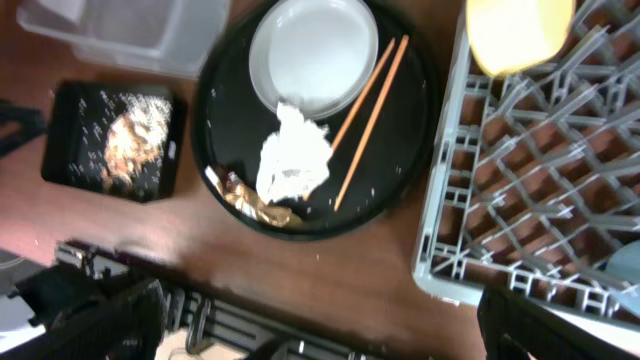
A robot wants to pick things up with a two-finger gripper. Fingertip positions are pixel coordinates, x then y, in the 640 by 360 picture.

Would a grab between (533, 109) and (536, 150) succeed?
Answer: No

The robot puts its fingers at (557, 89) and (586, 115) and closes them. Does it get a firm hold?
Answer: Yes

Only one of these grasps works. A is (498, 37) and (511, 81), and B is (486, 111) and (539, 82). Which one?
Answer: B

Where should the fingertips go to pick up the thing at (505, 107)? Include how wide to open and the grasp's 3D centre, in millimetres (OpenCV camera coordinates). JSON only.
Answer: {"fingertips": [[509, 82], [510, 112]], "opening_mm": 31, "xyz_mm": [197, -83, 328]}

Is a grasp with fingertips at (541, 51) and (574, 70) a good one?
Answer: No

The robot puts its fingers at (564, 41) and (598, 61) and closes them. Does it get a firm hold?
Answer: Yes

